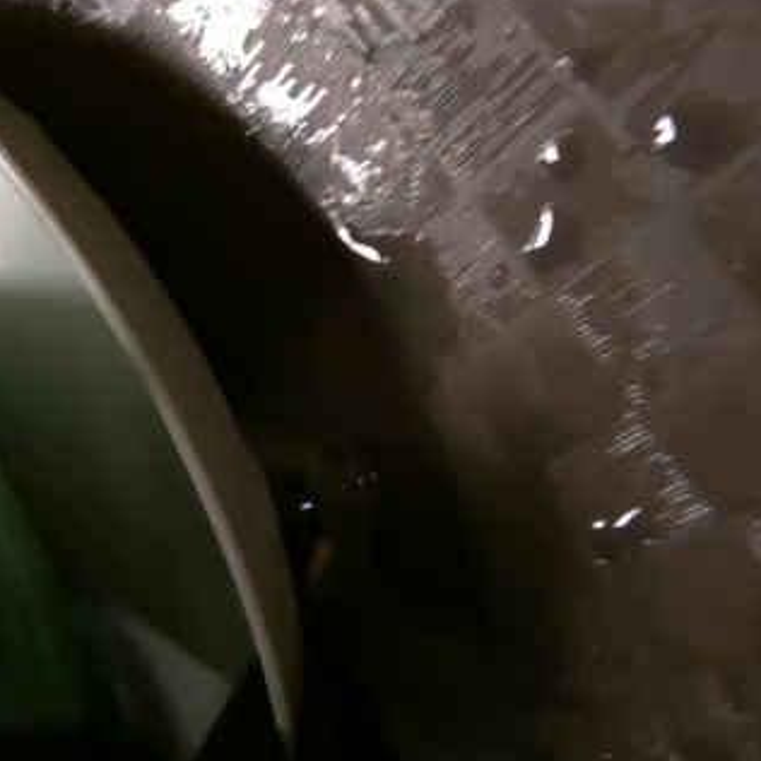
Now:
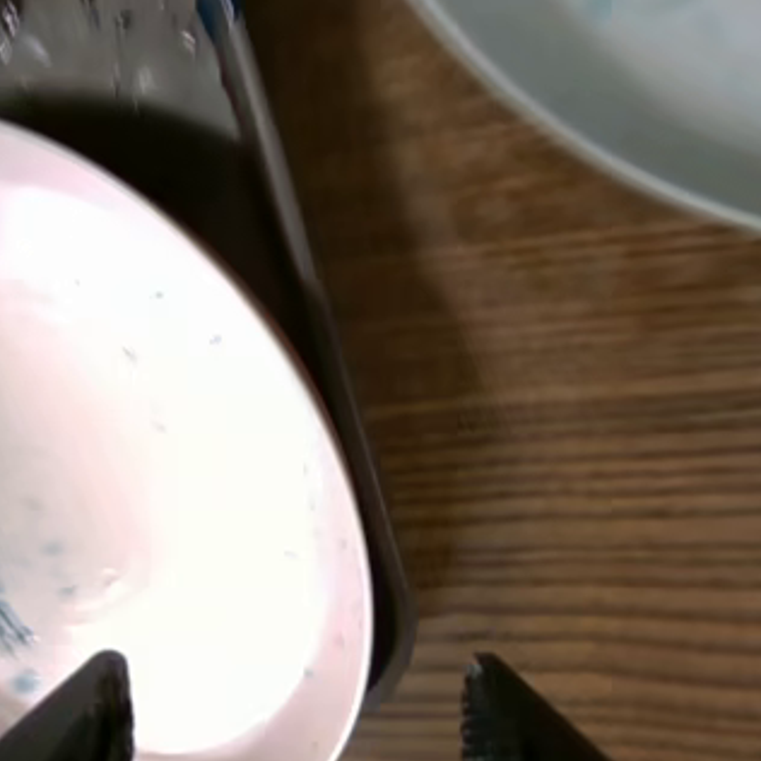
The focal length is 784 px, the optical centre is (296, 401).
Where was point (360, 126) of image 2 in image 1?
out of view
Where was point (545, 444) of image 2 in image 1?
out of view
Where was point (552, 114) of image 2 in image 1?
out of view
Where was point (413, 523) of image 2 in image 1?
out of view
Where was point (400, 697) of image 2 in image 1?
out of view
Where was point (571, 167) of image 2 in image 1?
out of view
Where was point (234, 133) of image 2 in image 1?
out of view
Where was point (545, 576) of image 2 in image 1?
out of view
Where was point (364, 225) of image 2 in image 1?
out of view
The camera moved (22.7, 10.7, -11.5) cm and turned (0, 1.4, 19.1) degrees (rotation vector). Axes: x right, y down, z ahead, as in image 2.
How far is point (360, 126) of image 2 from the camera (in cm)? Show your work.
Match in image 1: out of view, so can't triangulate
Estimated depth ≈ 13.8 cm
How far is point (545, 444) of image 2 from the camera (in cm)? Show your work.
Match in image 1: out of view, so can't triangulate
Estimated depth ≈ 15.2 cm
